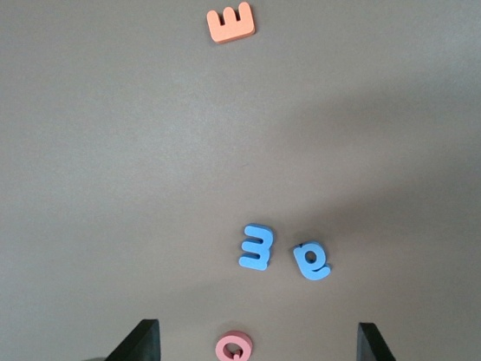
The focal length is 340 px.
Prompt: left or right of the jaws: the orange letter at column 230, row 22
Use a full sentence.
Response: Compared with the jaws, the orange letter at column 230, row 22 is off to the left.

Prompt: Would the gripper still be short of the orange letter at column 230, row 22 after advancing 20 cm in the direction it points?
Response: No

